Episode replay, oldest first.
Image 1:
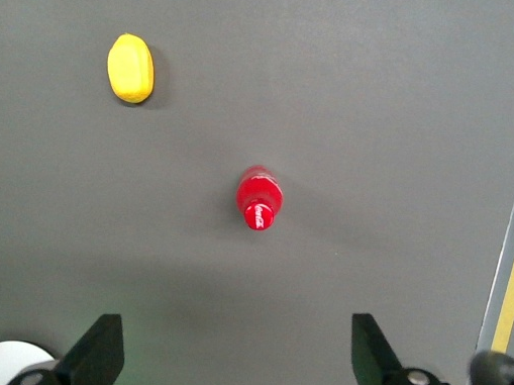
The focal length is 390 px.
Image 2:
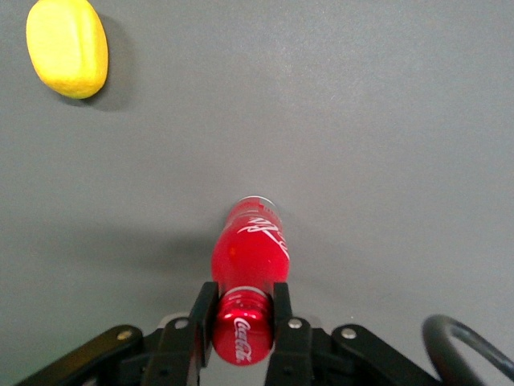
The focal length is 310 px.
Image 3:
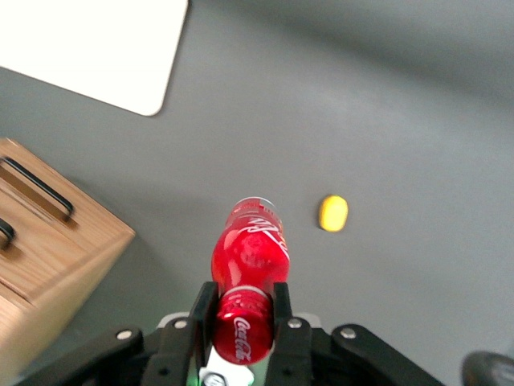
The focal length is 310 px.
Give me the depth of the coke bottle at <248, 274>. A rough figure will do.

It's about 161 mm away.

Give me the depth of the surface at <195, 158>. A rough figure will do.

Around 678 mm.

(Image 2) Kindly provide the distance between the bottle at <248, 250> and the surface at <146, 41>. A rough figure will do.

Estimated: 214 mm.

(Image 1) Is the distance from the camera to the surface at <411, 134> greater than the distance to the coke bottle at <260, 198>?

yes

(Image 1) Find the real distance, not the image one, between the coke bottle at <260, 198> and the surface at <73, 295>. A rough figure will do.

approx 362 mm

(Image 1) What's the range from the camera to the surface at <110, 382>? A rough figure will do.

About 129 mm from the camera.

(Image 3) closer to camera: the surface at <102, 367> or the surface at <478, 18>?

The surface at <102, 367> sits closer.

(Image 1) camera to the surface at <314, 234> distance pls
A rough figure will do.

549 mm, roughly.

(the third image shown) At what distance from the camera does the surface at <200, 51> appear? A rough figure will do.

Roughly 631 mm.

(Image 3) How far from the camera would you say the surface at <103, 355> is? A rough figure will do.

The camera is 93 mm from the surface at <103, 355>.

